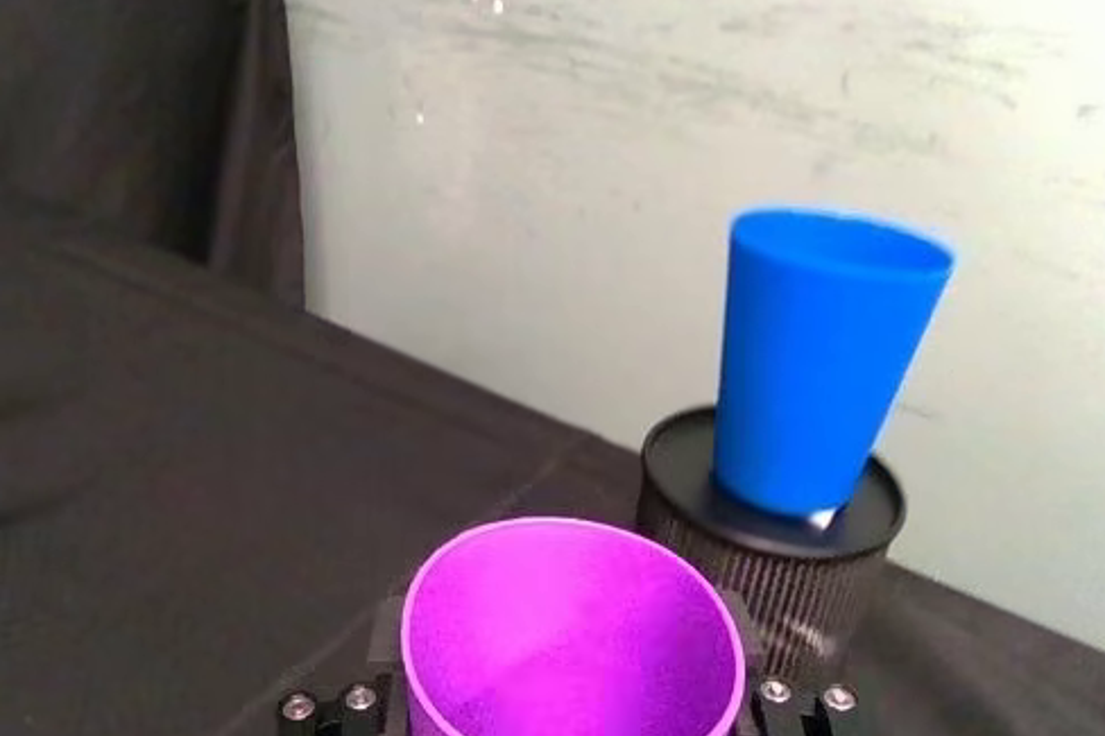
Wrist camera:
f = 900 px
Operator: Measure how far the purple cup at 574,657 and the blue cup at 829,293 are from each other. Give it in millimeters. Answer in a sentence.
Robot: That's roughly 124 mm.
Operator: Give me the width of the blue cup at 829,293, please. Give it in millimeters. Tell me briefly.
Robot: Around 50 mm across.
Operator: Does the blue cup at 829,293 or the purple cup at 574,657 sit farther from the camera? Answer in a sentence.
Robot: The more distant is the blue cup.
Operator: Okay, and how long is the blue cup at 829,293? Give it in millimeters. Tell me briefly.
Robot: Probably 93 mm.
